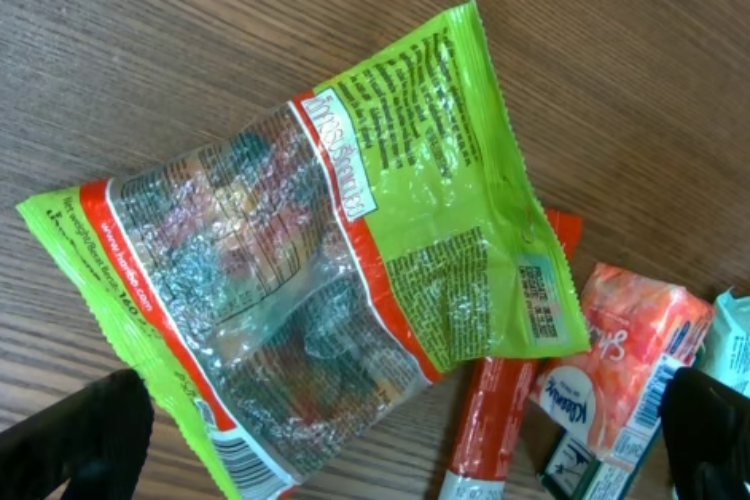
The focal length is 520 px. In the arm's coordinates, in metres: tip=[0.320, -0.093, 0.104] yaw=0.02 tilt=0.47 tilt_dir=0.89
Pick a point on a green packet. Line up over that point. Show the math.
Green packet: at (324, 260)
Spot straight below the gripper: (323, 282)
Error right in the picture: about 0.000 m
Error up in the picture: about 0.008 m
Picture right, in the arm's axes = (cos(yaw), sin(yaw)) = (cos(0.02), sin(0.02)) = (1.000, 0.020)
Picture up, in the arm's axes = (-sin(yaw), cos(yaw)) = (-0.020, 1.000)
Move = error right * picture right + error up * picture up = 0.000 * (1.000, 0.020) + 0.008 * (-0.020, 1.000) = (0.000, 0.008) m
Target = tip + move = (0.320, -0.093) + (0.000, 0.008) = (0.320, -0.085) m
Distance to move = sqrt(0.000^2 + 0.008^2) = 0.008 m
Lined up already (within 0.02 m)? 0.008 < 0.02, so yes
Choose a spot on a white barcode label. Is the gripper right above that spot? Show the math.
White barcode label: at (642, 421)
Spot straight below the gripper: (323, 282)
Error right in the picture: about 0.118 m
Error up in the picture: about -0.055 m
Picture right, in the arm's axes = (cos(yaw), sin(yaw)) = (cos(0.02), sin(0.02)) = (1.000, 0.020)
Picture up, in the arm's axes = (-sin(yaw), cos(yaw)) = (-0.020, 1.000)
Move = error right * picture right + error up * picture up = 0.118 * (1.000, 0.020) + (-0.055) * (-0.020, 1.000) = (0.119, -0.053) m
Target = tip + move = (0.320, -0.093) + (0.119, -0.053) = (0.439, -0.146) m
Distance to move = sqrt(0.119^2 + (-0.053)^2) = 0.130 m
Lined up (within 0.02 m)? 0.130 >= 0.02, so no
